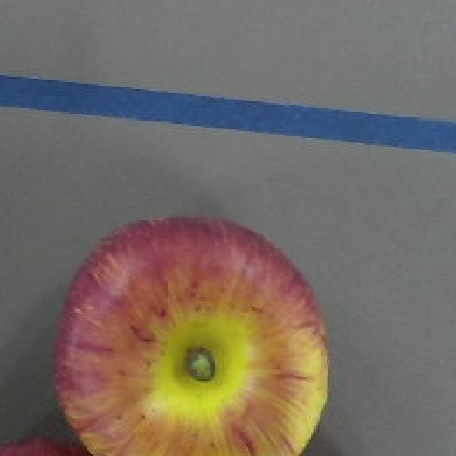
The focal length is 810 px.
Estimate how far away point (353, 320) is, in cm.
24.9
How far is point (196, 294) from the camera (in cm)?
18.9
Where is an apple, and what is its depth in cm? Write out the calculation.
Position in the image: (194, 348)
Opposite edges: (54, 360), (325, 346)
Size in the image = √((325 - 54)² + (360 - 346)²) = 271 px
Real size ≈ 6.4 cm
Depth = focal length × real size / size in the image = 810 × 6.4 / 271 = 19.1 cm
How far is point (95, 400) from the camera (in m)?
0.187
